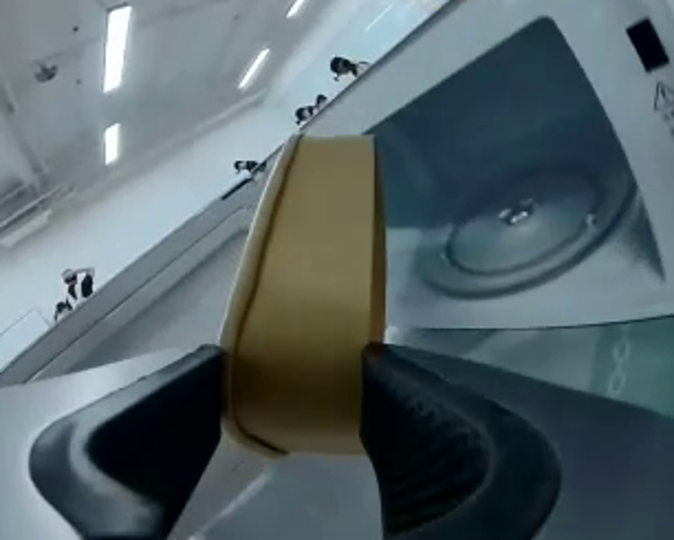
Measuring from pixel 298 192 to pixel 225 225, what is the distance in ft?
0.74

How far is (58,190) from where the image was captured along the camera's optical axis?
4363mm

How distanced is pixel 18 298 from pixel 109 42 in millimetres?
4572

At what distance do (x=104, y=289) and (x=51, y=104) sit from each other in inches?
194.35

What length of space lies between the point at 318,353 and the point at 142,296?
253 mm

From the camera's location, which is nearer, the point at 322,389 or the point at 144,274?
the point at 322,389

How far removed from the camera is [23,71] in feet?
7.33

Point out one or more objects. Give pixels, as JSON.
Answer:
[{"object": "food container", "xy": [305, 276]}]

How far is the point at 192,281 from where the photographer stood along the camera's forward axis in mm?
311

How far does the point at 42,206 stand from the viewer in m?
4.23

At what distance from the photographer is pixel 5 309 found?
4.01m

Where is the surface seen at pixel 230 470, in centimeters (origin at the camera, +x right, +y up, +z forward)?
(-11.3, -23.2, 36.0)

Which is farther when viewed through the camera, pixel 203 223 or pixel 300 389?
pixel 203 223

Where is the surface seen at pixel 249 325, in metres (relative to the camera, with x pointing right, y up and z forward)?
(-0.026, -0.017, 0.103)

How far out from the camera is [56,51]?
7.779ft

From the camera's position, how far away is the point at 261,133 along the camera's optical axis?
6.25 meters

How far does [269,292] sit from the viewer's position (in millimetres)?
104
